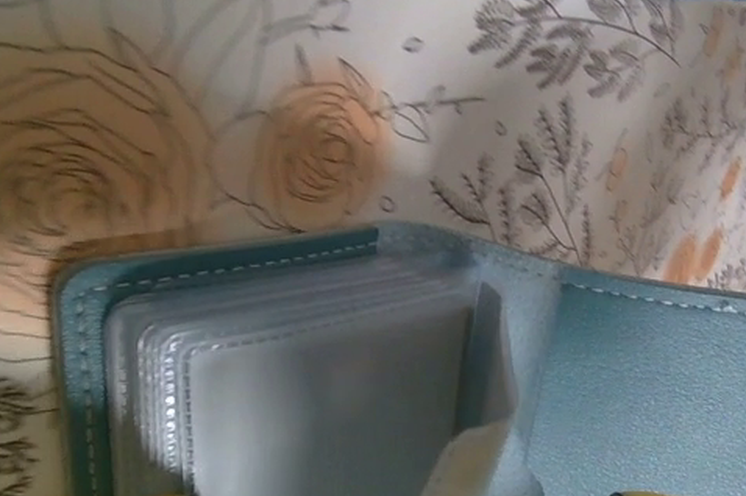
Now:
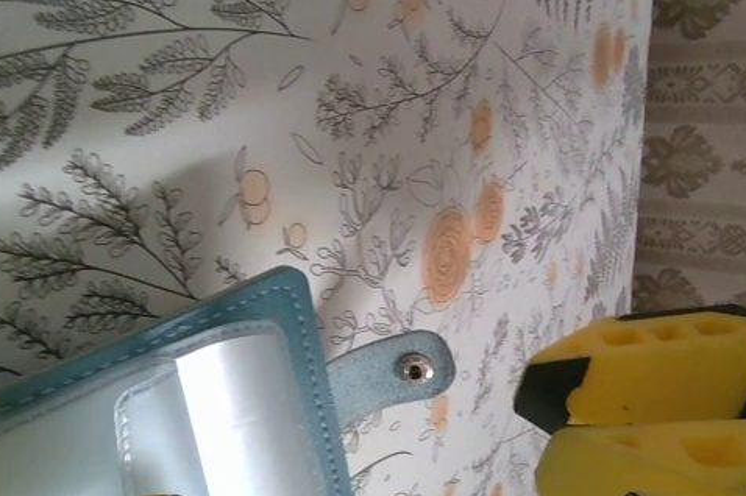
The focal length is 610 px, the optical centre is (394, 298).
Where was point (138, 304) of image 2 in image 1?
[546, 215]
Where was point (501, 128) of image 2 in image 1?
[739, 186]
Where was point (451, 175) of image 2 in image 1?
[702, 210]
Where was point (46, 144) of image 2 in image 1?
[560, 82]
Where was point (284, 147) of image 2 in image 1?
[641, 139]
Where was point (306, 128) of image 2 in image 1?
[654, 131]
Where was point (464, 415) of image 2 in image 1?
hidden
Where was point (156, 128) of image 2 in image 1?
[599, 95]
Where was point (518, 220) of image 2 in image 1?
[721, 272]
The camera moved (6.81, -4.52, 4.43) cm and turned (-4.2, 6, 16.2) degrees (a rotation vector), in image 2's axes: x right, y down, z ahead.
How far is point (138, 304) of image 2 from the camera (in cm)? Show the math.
Same point in image 1: (546, 215)
Lens distortion: small
Without the rotation = (546, 215) rotated by (4.2, -6, -16.2) degrees = (447, 141)
Shift in x = 447 - 138 = 309 px
Pixels from centre = 447 - 394 = 53 px
Depth = (focal length * move right - pixels from centre * move ahead) / shift = (610 * 6.81 - 53 * 4.43) / 309 = (4154.1 - 234.79) / 309 = 3919.31 / 309 = 12.7 cm
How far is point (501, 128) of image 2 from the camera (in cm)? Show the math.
Same point in image 1: (739, 186)
Lens distortion: small
Without the rotation = (739, 186) rotated by (4.2, -6, -16.2) degrees = (617, 65)
Shift in x = 617 - 501 = 116 px
Pixels from centre = 617 - 394 = 223 px
Depth = (focal length * move right - pixels from centre * move ahead) / shift = (610 * 6.81 - 223 * 4.43) / 116 = (4154.1 - 987.89) / 116 = 3166.21 / 116 = 27.3 cm
